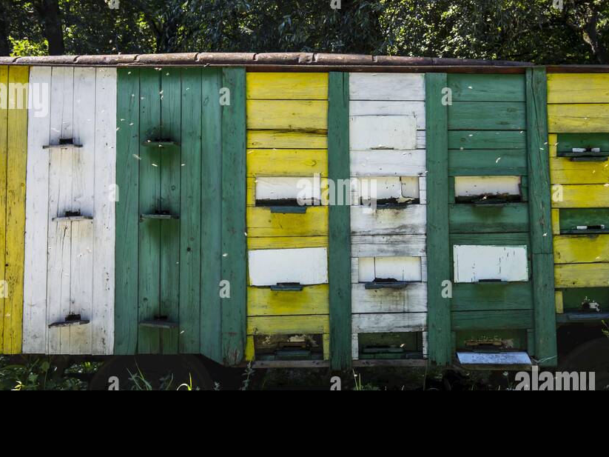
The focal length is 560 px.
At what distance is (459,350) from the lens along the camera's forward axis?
175 inches

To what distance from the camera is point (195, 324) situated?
4.36m

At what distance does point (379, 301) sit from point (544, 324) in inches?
52.0

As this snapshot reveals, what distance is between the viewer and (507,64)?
4727mm

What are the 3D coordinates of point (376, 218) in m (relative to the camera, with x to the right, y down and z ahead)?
(0.56, -0.07, 4.34)

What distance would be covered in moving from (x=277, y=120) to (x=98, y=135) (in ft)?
4.52

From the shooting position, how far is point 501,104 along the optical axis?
4416 mm

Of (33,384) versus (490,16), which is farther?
(490,16)

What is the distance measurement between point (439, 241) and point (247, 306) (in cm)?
157

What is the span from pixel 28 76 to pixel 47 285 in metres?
1.61

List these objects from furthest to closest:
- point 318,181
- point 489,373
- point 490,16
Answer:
point 490,16
point 489,373
point 318,181

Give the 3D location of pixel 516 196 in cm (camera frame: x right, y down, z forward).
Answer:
(170, -25, 440)

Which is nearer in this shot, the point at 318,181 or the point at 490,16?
the point at 318,181

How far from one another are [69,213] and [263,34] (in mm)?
6402

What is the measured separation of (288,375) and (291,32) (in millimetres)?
6101

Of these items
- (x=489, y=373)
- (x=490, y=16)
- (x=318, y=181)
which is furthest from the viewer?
(x=490, y=16)

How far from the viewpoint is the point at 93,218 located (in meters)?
4.38

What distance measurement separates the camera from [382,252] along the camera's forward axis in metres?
4.34

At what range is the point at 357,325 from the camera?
435cm

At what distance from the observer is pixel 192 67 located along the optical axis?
4.43 metres

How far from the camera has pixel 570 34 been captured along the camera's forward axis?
11.5m

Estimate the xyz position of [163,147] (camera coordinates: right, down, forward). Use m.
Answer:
(-1.09, -0.63, 4.43)

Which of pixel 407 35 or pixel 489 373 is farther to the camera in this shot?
pixel 407 35
